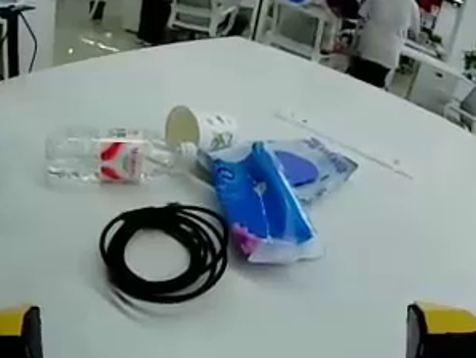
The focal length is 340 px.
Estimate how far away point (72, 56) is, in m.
3.14
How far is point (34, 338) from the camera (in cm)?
8.3
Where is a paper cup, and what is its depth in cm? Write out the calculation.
Location: (210, 131)
Opposite edges: (166, 123), (235, 136)
Size in the image = sqrt((235 - 166)^2 + (136 - 123)^2) = 70 px
Actual size: about 9.4 cm
Depth = focal length * actual size / size in the image = 340 * 9.4 / 70 = 45.7 cm
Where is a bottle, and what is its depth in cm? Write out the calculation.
Location: (79, 154)
Opposite edges: (120, 128), (120, 181)
Size in the image = 181 - 128 = 53 px
Actual size: about 6.0 cm
Depth = focal length * actual size / size in the image = 340 * 6.0 / 53 = 38.5 cm
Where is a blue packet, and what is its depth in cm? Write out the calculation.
Location: (270, 226)
Opposite edges: (230, 224), (293, 192)
Size in the image = sqrt((293 - 230)^2 + (224 - 192)^2) = 71 px
Actual size: about 7.2 cm
Depth = focal length * actual size / size in the image = 340 * 7.2 / 71 = 34.5 cm
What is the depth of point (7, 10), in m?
0.57
